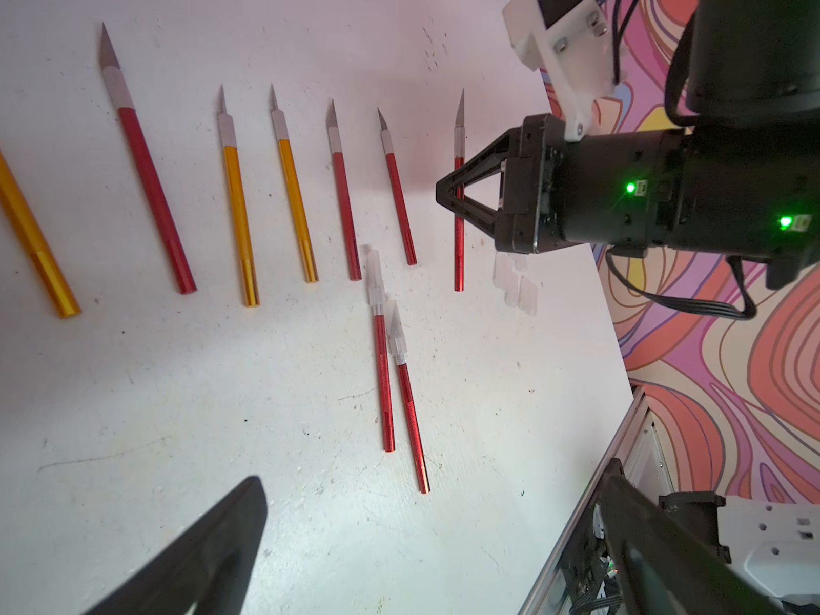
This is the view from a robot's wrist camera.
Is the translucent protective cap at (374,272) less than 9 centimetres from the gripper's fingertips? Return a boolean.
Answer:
false
